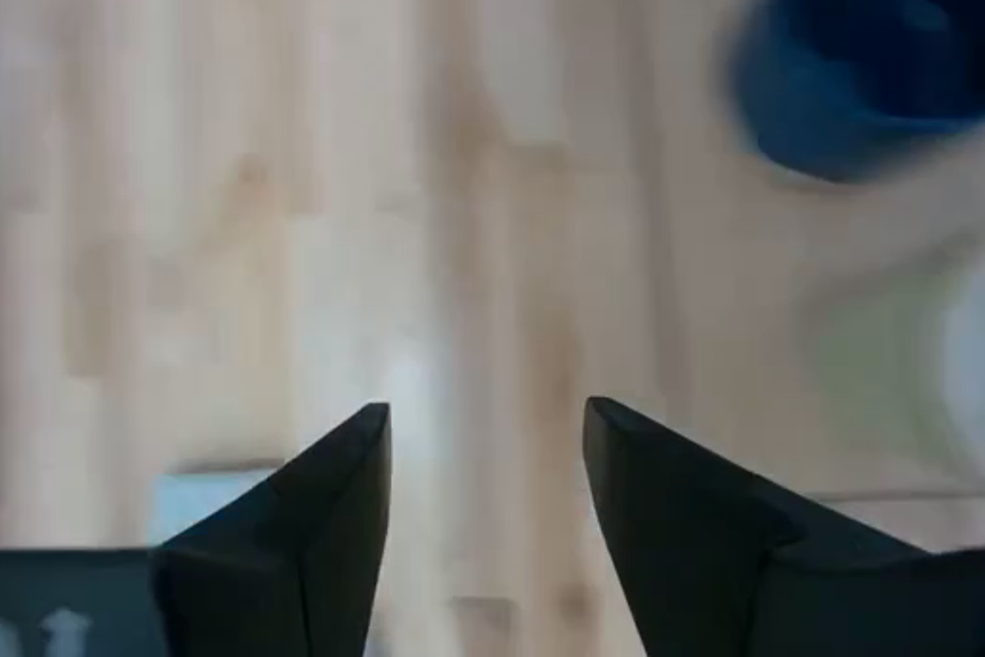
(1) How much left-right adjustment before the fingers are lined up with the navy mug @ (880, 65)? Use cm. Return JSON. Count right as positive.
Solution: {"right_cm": 22.2}
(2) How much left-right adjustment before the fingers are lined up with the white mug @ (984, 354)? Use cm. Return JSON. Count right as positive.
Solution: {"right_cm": 24.1}
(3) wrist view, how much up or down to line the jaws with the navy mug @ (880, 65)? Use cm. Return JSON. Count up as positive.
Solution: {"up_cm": 7.1}
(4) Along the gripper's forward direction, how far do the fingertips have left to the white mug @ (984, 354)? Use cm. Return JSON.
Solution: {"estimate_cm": 15.9}
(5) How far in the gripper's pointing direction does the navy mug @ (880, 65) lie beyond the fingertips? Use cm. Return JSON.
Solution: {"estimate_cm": 24.4}
